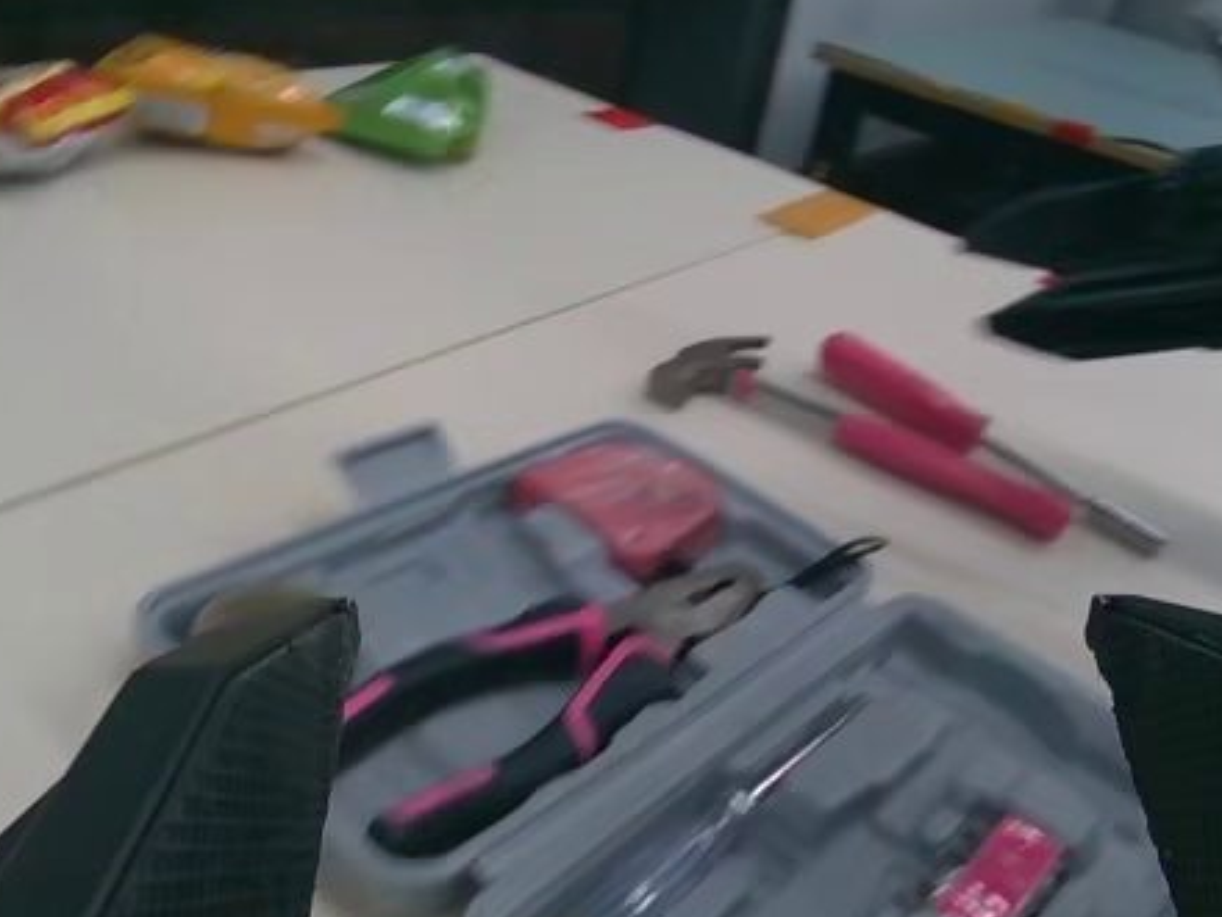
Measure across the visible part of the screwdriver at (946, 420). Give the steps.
Physical size ≈ 16.9 cm
Endpoints: (823, 346), (1159, 547)
Apparent size = sqrt((1159 - 823)^2 + (547 - 346)^2) = 392 px
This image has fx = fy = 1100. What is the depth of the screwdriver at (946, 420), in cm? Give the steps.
Distance from the camera = focal length * physical size / apparent size = 1100 * 16.9 / 392 = 47.4 cm
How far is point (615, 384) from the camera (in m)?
0.472
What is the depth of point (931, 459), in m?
0.449
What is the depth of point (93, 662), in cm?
28.2
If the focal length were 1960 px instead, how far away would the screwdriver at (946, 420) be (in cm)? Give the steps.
Distance from the camera = focal length * physical size / apparent size = 1960 * 16.9 / 392 = 84.5 cm
